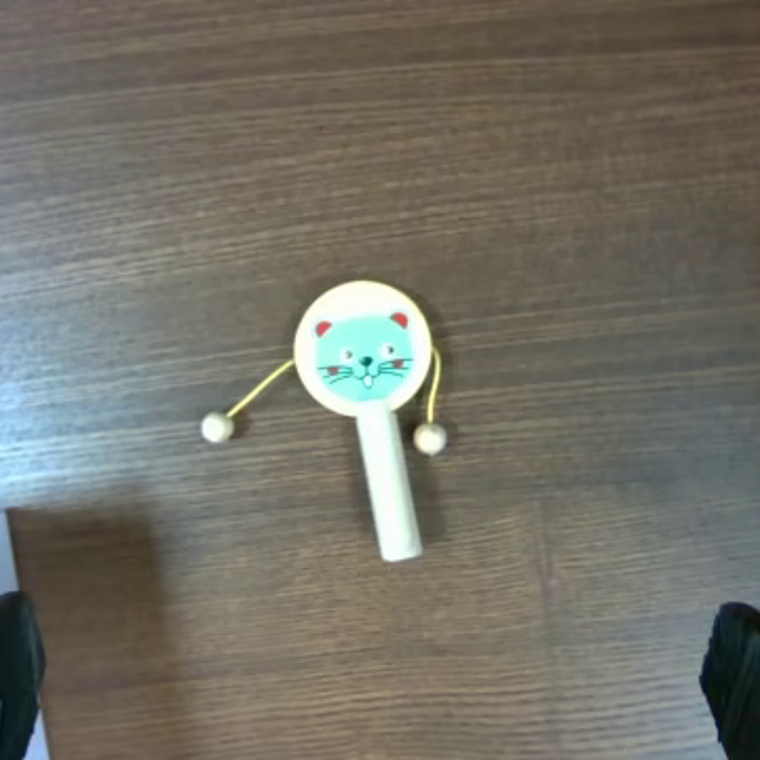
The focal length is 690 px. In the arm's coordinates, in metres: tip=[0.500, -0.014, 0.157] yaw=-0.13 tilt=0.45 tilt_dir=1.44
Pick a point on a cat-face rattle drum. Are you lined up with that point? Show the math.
Cat-face rattle drum: at (364, 357)
Where the gripper would land: (385, 484)
Gap right in the image ≈ -0.008 m
Gap up in the image ≈ 0.045 m
Image right, in the arm's axes = (cos(yaw), sin(yaw)) = (cos(-0.13), sin(-0.13)) = (0.992, -0.130)
Image up, in the arm's axes = (-sin(yaw), cos(yaw)) = (0.130, 0.992)
Move = gap right * image right + gap up * image up = -0.008 * (0.992, -0.130) + 0.045 * (0.130, 0.992) = (-0.002, 0.046) m
Target = tip + move = (0.500, -0.014) + (-0.002, 0.046) = (0.498, 0.032) m
Distance to move = sqrt((-0.002)^2 + 0.046^2) = 0.046 m
Lined up (within 0.02 m)? 0.046 >= 0.02, so no
